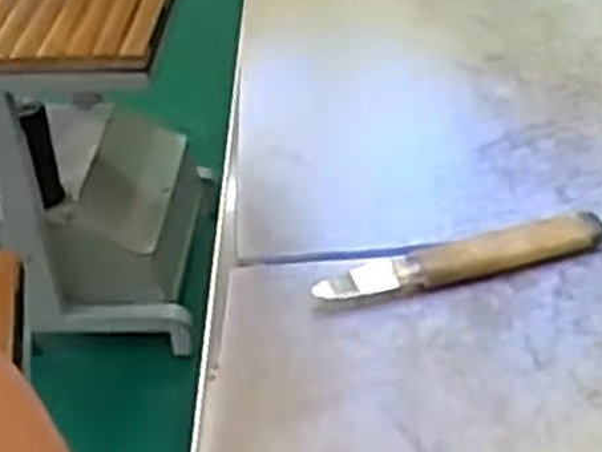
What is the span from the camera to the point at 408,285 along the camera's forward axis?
579 millimetres

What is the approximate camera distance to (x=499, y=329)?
55.3 centimetres

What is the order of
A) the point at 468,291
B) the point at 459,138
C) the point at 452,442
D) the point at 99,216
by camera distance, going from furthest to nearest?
1. the point at 99,216
2. the point at 459,138
3. the point at 468,291
4. the point at 452,442

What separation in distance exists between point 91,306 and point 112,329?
0.07 metres

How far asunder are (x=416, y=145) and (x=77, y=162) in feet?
3.46

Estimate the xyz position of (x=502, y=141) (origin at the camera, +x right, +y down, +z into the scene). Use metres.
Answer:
(0.131, -0.055, 0.690)

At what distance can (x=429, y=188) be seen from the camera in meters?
0.66

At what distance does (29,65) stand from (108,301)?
46.5 cm

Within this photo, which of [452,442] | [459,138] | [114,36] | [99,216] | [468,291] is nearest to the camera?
[452,442]

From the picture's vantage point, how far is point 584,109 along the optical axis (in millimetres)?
718

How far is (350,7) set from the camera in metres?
0.94

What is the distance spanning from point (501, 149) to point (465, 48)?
0.14 metres

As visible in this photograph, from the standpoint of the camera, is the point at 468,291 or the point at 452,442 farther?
the point at 468,291

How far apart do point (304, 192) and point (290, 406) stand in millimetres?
172

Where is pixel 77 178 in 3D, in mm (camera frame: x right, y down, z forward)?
(-347, -74, 1648)

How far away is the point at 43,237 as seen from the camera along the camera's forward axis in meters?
1.59

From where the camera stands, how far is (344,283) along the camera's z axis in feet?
1.91

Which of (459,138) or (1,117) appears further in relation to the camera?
(1,117)

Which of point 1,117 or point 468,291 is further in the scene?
point 1,117

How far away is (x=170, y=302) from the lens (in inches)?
63.13

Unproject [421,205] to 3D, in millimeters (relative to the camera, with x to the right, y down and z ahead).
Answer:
(74, -13, 647)

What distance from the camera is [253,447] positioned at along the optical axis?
0.50 metres

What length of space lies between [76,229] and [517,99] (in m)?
0.97
